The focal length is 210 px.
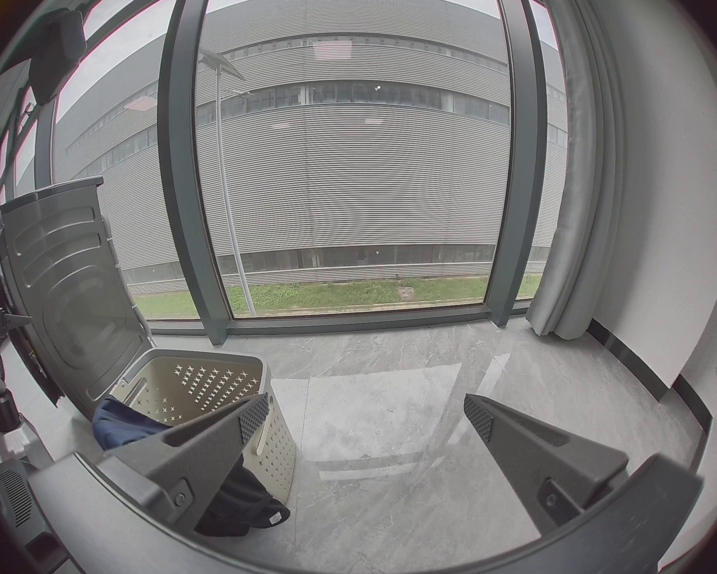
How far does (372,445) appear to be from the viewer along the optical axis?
53.5 cm

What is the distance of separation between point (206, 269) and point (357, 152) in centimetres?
82.8

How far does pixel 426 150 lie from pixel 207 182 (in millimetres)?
947

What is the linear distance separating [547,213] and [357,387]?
1.255 meters

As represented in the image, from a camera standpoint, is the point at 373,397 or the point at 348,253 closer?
the point at 373,397

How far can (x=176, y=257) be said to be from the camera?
84.8 centimetres

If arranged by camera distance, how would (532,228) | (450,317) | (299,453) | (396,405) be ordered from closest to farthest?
(299,453)
(396,405)
(532,228)
(450,317)

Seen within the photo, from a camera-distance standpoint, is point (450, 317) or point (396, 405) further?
point (450, 317)

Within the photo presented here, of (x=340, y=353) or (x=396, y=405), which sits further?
(x=340, y=353)

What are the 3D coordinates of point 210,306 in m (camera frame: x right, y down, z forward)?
(-0.683, 0.090, 0.862)

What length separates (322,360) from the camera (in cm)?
86.6

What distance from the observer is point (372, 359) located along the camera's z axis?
0.864m

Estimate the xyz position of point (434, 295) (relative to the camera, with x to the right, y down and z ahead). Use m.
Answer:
(0.405, 0.044, 1.095)

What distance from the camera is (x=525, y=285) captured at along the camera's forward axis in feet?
3.414

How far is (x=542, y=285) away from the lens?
864 millimetres

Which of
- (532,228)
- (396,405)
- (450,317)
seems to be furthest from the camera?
(450,317)

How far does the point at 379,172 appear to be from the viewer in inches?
31.70

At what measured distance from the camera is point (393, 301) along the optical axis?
1.088m

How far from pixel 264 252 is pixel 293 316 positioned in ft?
1.169

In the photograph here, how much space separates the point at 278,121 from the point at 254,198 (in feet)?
1.084

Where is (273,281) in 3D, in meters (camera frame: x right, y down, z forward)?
(-0.408, -0.029, 0.982)

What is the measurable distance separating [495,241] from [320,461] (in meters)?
1.204

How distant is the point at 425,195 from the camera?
86.0 cm
